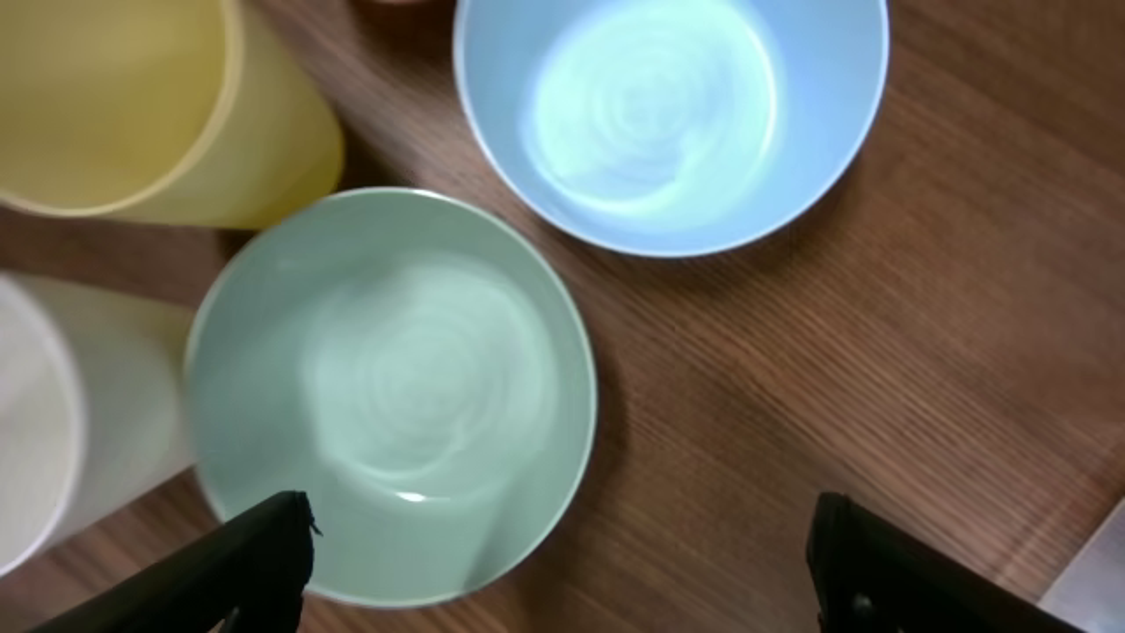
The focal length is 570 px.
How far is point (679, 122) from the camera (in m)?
0.20
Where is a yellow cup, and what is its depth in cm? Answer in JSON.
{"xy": [122, 106], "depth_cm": 17.9}
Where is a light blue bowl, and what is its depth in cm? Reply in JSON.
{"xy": [667, 115], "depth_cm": 20.4}
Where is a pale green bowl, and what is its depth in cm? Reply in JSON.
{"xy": [396, 396], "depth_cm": 21.0}
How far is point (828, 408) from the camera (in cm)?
20.3
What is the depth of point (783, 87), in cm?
19.5
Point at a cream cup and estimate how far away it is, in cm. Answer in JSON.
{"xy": [62, 431], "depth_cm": 12.7}
